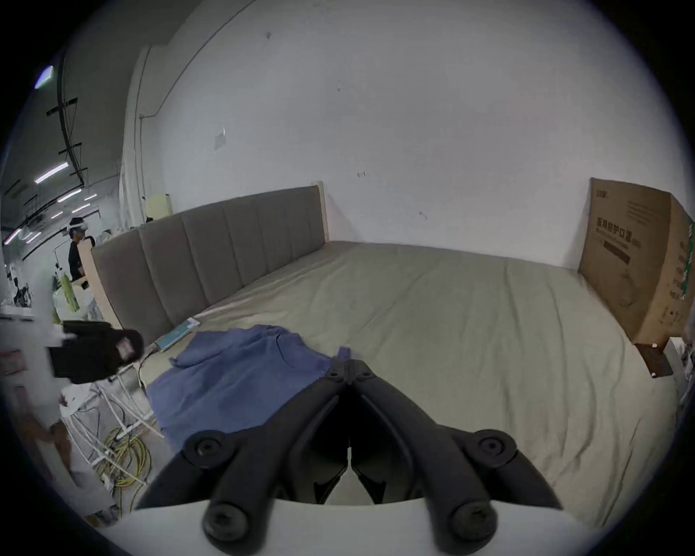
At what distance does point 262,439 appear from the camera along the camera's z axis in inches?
1.92

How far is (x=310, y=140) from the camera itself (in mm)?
1078

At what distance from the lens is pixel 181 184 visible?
214.1 centimetres

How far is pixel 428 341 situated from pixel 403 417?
0.41 meters

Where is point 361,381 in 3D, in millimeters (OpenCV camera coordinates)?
(6, 47, 86)

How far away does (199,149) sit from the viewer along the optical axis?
1.64 meters

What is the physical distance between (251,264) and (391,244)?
71.7cm

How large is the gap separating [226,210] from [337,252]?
0.57m

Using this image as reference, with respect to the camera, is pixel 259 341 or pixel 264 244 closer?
pixel 259 341

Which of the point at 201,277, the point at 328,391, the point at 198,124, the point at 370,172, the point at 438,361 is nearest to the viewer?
the point at 328,391

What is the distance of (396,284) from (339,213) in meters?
0.70

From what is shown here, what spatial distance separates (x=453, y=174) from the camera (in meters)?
0.82

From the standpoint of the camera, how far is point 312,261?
965mm

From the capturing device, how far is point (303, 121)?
1036 mm

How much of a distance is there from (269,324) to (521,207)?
115.0 cm

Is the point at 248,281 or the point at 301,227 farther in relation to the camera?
the point at 301,227

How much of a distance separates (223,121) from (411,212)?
6.207ft

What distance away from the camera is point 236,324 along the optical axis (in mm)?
542

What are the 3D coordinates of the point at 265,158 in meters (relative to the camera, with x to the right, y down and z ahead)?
(-0.607, -0.896, 1.286)

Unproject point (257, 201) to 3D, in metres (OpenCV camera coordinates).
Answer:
(-0.379, -0.326, 0.781)

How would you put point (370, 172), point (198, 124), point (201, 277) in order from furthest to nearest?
point (198, 124), point (370, 172), point (201, 277)

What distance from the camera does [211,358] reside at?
39.4cm

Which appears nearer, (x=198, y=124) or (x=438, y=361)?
(x=438, y=361)
